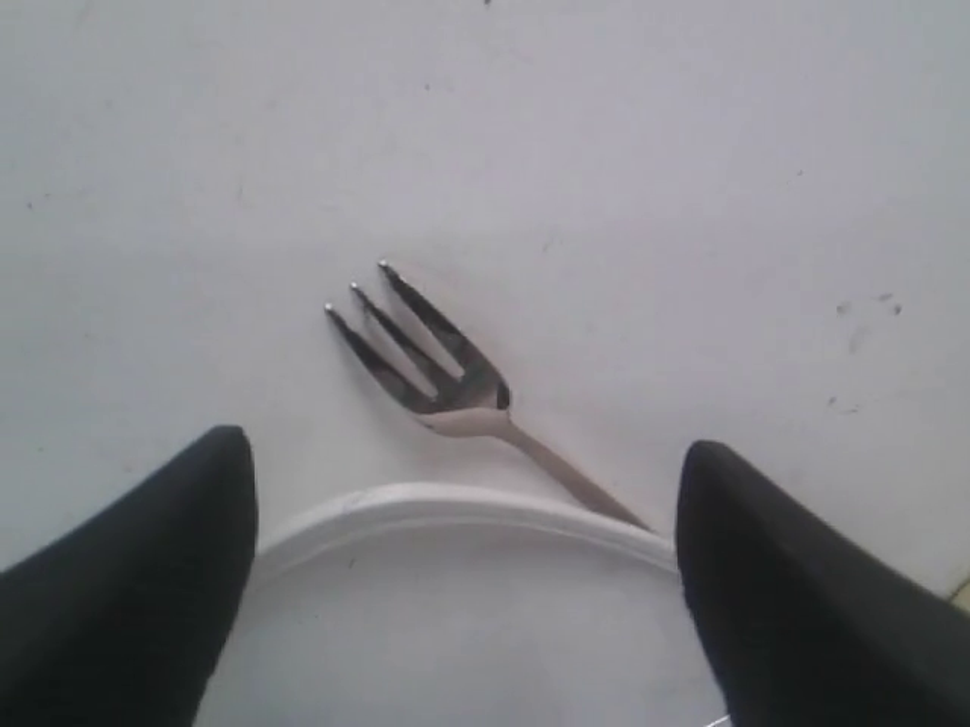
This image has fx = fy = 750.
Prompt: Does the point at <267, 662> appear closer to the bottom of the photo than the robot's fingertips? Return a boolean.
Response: true

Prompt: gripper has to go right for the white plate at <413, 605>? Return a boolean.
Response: false

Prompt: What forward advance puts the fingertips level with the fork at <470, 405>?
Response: 2.7 inches

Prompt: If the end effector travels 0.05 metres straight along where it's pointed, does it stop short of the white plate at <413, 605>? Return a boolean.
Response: true

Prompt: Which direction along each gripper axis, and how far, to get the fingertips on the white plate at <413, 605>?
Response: left by 0.7 inches / down by 3.1 inches / forward by 2.9 inches

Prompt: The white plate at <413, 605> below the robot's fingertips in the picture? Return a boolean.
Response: true

